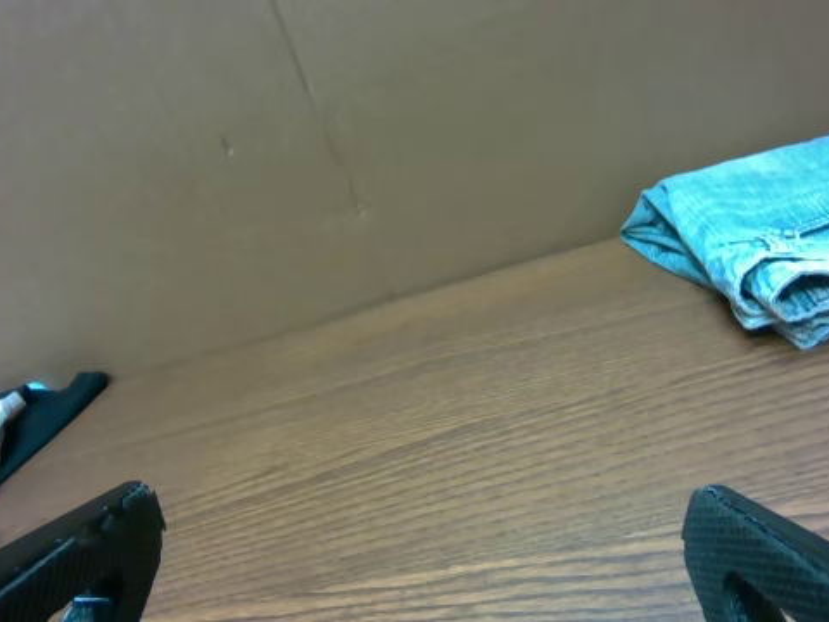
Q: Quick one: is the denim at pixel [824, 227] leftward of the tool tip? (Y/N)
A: N
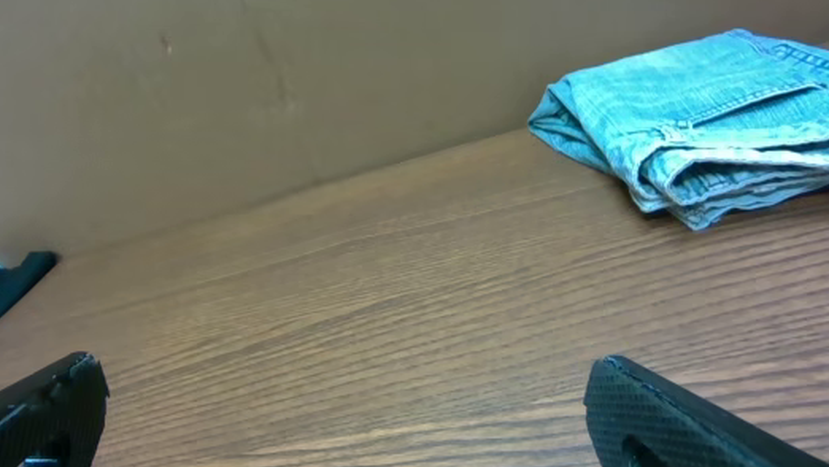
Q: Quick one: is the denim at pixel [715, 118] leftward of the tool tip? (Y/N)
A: N
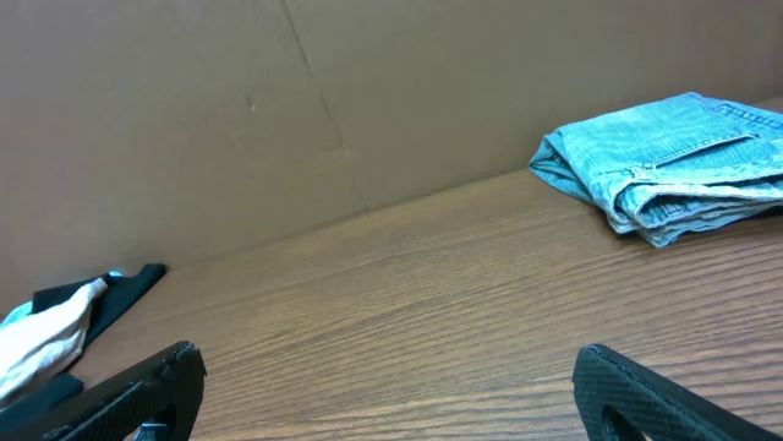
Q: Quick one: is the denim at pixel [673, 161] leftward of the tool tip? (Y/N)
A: N
